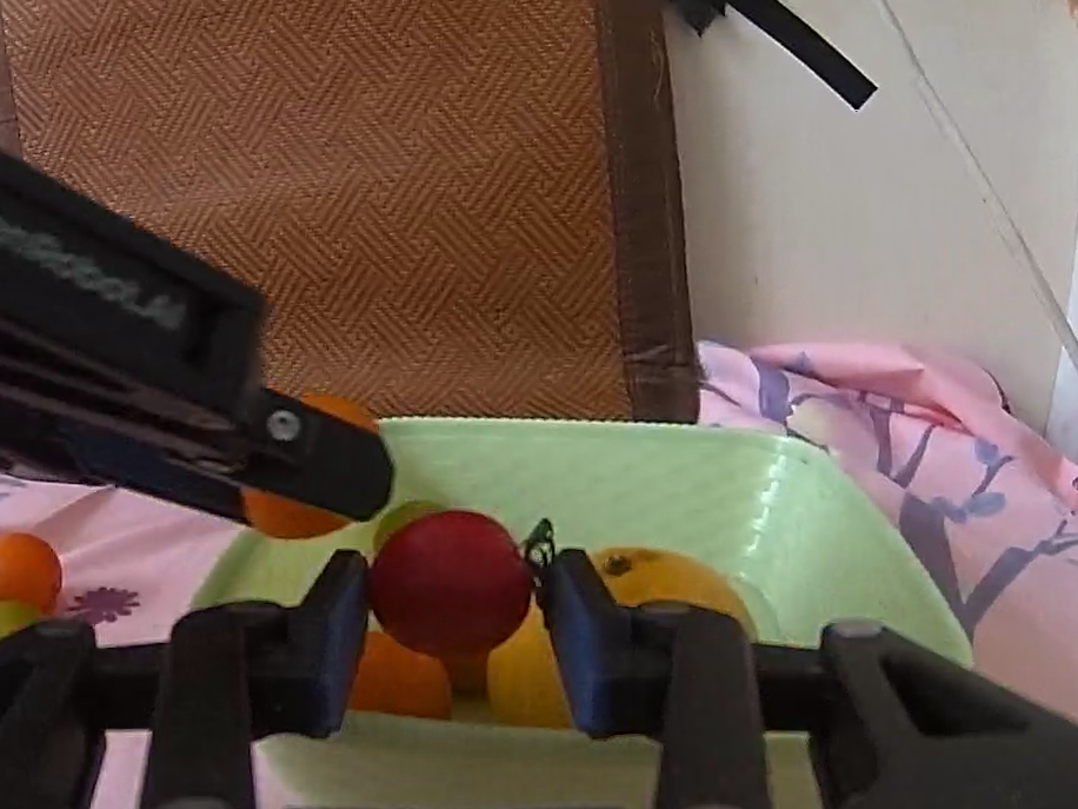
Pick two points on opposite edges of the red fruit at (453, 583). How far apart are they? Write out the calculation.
True size ≈ 2.4 cm
Endpoints: (380, 622), (518, 550)
Size in the image = sqrt((518 - 380)^2 + (622 - 550)^2) = 156 px
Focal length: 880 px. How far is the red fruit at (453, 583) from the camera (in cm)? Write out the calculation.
Depth = focal length * true size / size in the image = 880 * 2.4 / 156 = 13.5 cm
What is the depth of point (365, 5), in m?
0.41
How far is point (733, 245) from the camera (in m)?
0.44
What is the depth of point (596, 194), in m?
0.41
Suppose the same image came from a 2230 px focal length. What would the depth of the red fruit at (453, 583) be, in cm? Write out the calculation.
Depth = focal length * true size / size in the image = 2230 * 2.4 / 156 = 34.3 cm
